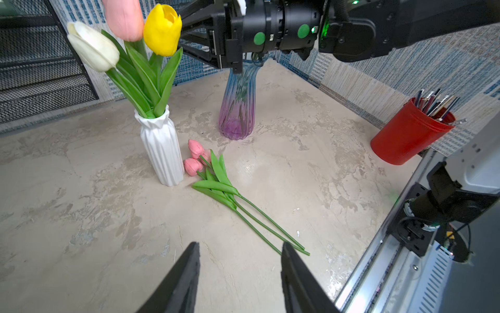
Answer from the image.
- Which side of centre would the bloom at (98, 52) appear on in a copy of this photo wrongly mirrored left-to-right once, left or right?
A) left
B) right
- B
- If pixels are streamed from the bottom row upward, does the white vase arrive after the pink tulip at (124, 13)?
A) no
B) yes
- A
- If a sonar at the camera pinged, whose echo would come back last, the yellow tulip at (164, 23) or the white vase?
A) the white vase
B) the yellow tulip
- A
- Turning the camera which way, right or left, would fail to move the bloom toward the centre of the frame?
A) left
B) right
- B
- If the camera pans right, does the yellow tulip at (164, 23) leave the frame later or earlier than whatever is at the centre right now?
A) later
B) earlier
- B
